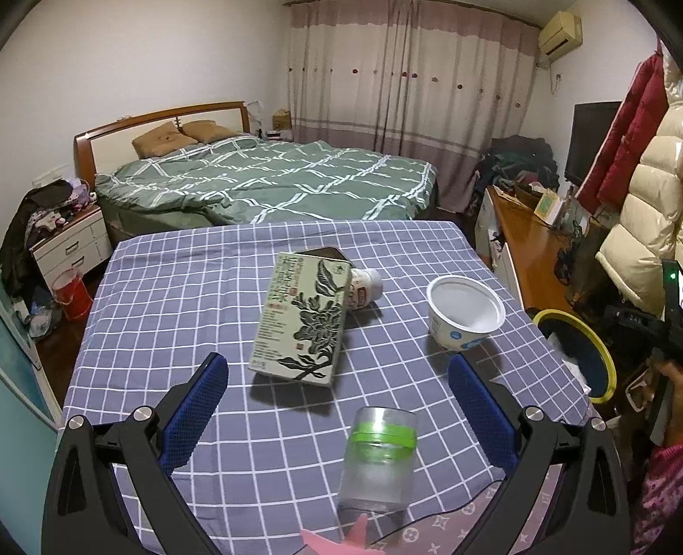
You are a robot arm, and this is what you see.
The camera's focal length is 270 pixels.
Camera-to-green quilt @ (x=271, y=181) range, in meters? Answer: 1.252 meters
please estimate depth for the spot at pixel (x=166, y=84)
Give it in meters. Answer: 1.563 meters
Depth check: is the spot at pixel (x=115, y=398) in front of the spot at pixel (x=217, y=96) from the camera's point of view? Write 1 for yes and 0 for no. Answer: 1
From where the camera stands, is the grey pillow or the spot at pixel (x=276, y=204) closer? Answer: There isn't a grey pillow in this view.
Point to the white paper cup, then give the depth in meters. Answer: (x=463, y=311), 0.304 meters
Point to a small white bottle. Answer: (x=366, y=287)
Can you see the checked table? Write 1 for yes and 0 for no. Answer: 1
